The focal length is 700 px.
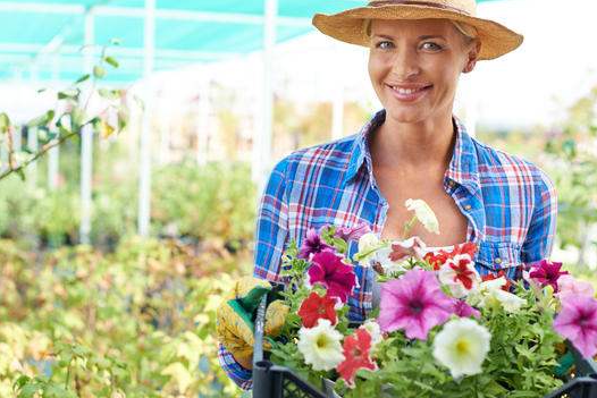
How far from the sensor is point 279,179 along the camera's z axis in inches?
60.4

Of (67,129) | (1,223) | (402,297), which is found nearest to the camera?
(402,297)

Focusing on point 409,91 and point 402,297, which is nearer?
point 402,297

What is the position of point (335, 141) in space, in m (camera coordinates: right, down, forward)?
(0.08, -0.13, 1.61)

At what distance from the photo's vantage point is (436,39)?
4.34 ft

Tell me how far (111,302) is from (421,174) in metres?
2.69

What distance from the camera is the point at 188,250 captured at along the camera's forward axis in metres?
4.28

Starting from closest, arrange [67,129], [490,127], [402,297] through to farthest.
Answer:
[402,297] < [67,129] < [490,127]

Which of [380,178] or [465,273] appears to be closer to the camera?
[465,273]

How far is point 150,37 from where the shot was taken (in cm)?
533

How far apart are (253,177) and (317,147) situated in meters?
7.46

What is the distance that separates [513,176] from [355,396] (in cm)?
89

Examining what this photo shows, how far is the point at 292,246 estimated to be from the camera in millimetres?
972

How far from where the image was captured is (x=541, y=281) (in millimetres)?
923

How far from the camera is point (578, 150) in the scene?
15.1 ft

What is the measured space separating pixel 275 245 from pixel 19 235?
7.26 metres

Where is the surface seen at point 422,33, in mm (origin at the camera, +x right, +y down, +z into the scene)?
(233, -310, 1318)

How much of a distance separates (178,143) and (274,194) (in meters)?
20.1

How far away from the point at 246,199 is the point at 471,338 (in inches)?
277

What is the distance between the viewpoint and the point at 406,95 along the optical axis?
1.34 m

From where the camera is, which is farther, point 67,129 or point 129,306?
point 129,306

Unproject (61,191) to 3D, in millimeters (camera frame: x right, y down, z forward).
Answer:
(-3064, -103, 8991)

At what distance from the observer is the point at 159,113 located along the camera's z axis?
17.5 meters
